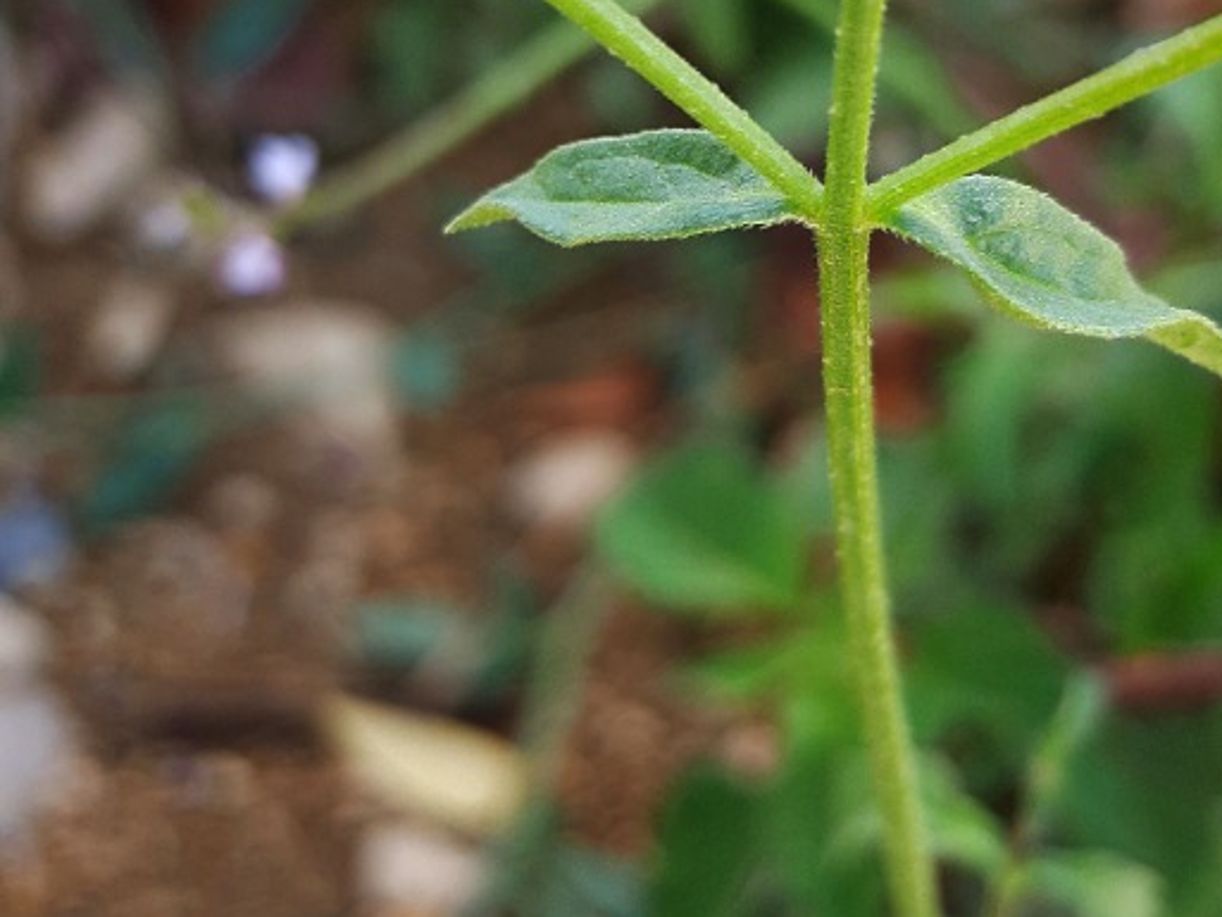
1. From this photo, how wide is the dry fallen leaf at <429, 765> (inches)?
Approximately 0.5 inches
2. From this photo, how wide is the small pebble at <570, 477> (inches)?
Approximately 0.5 inches
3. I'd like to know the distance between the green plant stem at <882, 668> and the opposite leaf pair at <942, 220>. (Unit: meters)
Approximately 0.041 meters
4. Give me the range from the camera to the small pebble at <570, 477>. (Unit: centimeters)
Approximately 37.8 centimeters
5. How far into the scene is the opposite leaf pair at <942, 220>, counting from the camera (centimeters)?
Approximately 19.2 centimeters
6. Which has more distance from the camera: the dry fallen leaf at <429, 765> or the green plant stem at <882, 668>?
The dry fallen leaf
